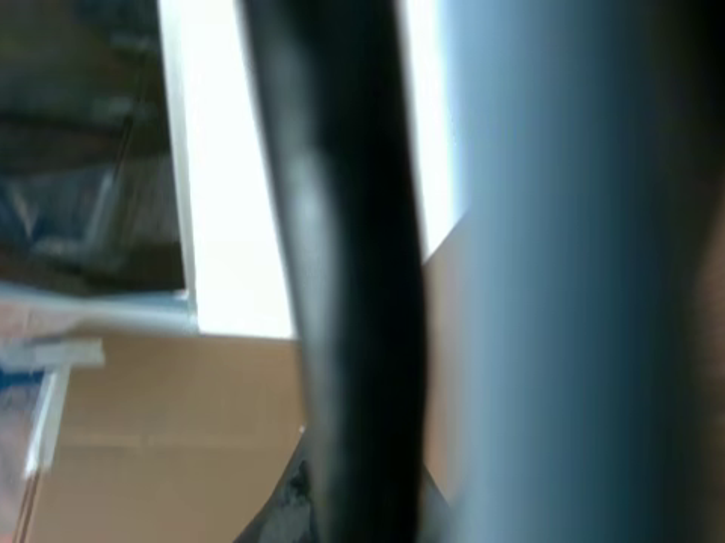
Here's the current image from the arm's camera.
What's the length of the vector from the point at (x=197, y=306) to the point at (x=82, y=281) in centimetres? Roughly is fine. Number only.
28

Could you tell me how far apart the point at (x=225, y=193) and the point at (x=139, y=266) really are in centimetres? Roughly is fine. Number only.
52

I want to know how far the point at (x=275, y=379) is from the camera. Measure in centimetres. Roughly is fine. Number only.
103

Check whether the distance from the camera to the point at (x=197, y=306) exceeds 200 cm. Answer yes or no.
No

Say the depth of the point at (x=82, y=281). Measure in centimetres. Roughly is fine. Number only.
100

I want to know how far the point at (x=225, y=193) is from the camera. Measure in centimetres. Roughly is fine. Number only.
61

Depth to the point at (x=139, y=266), please. Measure in centimetres. Roughly is fine. Number only.
103

